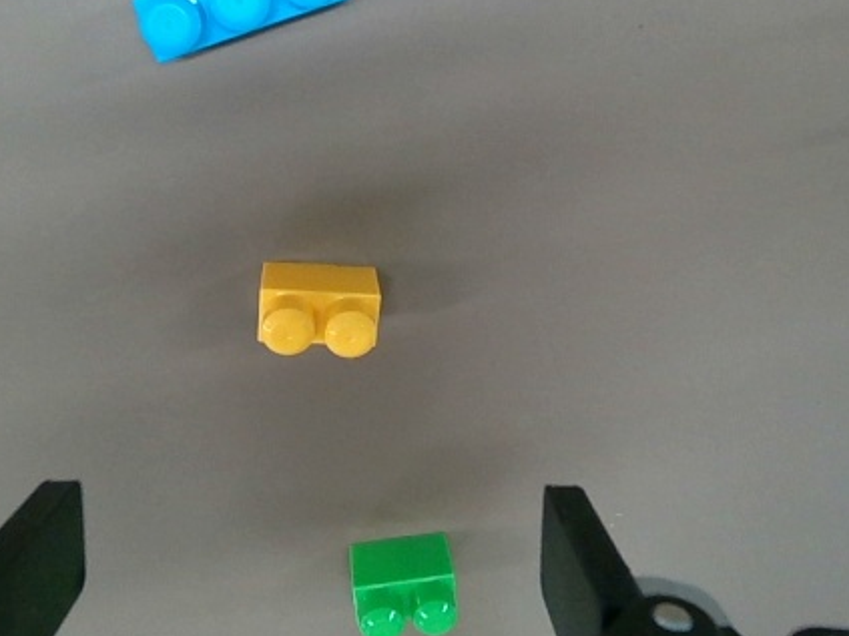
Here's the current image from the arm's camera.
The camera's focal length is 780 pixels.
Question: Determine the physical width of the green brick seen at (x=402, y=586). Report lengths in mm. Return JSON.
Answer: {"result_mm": 62}

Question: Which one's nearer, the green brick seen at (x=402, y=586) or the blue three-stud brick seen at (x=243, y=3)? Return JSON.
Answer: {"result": "blue three-stud brick"}

